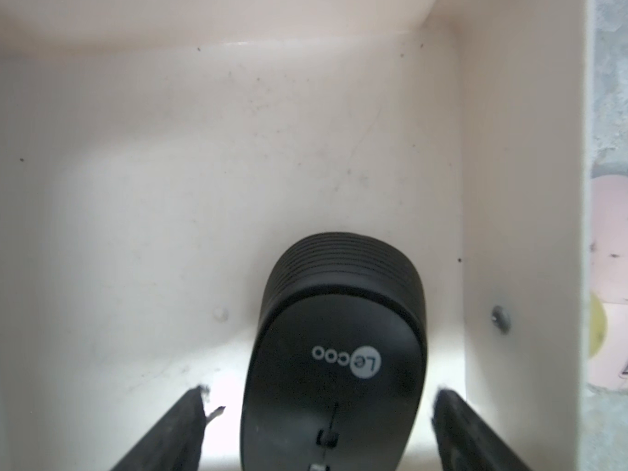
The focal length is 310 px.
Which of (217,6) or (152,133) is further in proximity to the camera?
(152,133)

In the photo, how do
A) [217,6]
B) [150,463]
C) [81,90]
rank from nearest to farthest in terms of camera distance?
[150,463]
[217,6]
[81,90]

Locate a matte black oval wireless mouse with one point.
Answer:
(335, 371)

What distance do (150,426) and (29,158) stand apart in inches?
4.69

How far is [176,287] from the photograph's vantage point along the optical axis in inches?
5.29

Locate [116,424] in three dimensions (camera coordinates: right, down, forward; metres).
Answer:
(-0.091, 0.082, 0.149)

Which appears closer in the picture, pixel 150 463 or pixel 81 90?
pixel 150 463

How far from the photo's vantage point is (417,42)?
11.7cm

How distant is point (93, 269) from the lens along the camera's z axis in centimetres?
13.3

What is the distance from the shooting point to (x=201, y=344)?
0.140 metres

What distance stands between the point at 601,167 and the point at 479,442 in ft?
0.511

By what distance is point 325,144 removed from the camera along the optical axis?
0.405 feet

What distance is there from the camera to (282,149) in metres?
0.124

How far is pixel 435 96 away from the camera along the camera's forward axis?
119 mm

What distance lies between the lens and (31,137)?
4.95 inches

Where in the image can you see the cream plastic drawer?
(520, 195)

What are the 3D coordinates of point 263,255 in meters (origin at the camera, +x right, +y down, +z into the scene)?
(-0.021, 0.008, 0.131)

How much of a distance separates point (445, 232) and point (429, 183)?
0.021 m

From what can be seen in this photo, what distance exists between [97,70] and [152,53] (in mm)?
22
